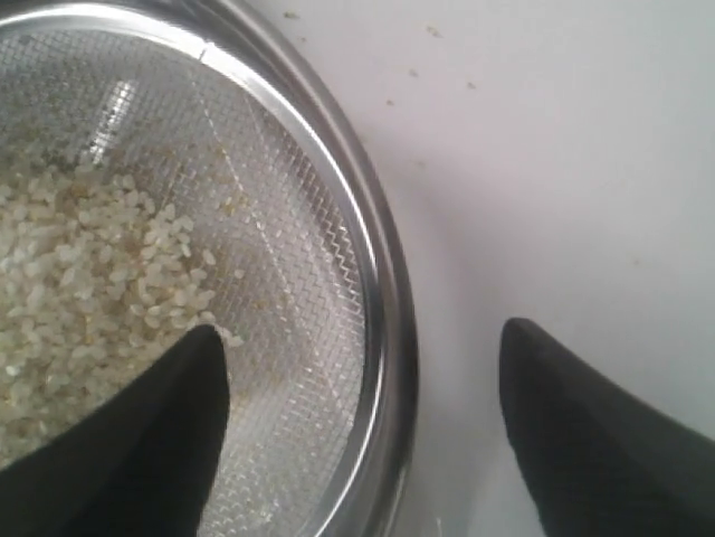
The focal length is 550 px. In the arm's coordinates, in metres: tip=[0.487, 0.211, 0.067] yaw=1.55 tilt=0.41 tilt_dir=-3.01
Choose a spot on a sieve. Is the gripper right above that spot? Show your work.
Sieve: pixel (187, 97)
Spot straight below the gripper: (360, 355)
Error right in the picture ≈ -0.056 m
Error up in the picture ≈ 0.079 m
Picture right, in the arm's axes = (cos(yaw), sin(yaw)) = (cos(1.55), sin(1.55)) = (0.021, 1.000)
Picture up, in the arm's axes = (-sin(yaw), cos(yaw)) = (-1.000, 0.021)
Move = error right × picture right + error up × picture up = -0.056 × (0.021, 1.000) + 0.079 × (-1.000, 0.021) = (-0.080, -0.054) m
Goal = tip + move = (0.487, 0.211) + (-0.080, -0.054) = (0.407, 0.157) m
Length of the move = √((-0.080)² + (-0.054)²) = 0.097 m
Lined up (within 0.02 m)? 0.097 ≥ 0.02, so no
